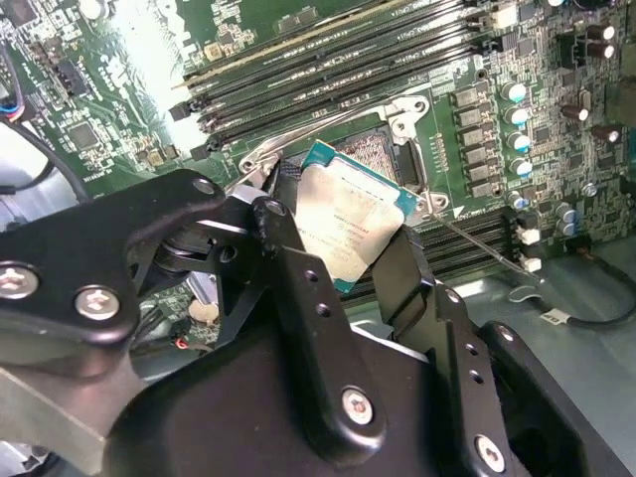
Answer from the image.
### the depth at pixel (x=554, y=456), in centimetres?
about 8.8 cm

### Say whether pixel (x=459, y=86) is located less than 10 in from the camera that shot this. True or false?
true

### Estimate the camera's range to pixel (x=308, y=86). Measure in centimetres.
about 19.1 cm

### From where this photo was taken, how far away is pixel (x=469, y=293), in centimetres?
about 25.3 cm

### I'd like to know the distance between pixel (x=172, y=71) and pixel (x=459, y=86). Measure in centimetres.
about 14.1 cm

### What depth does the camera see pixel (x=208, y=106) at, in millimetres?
about 194 mm

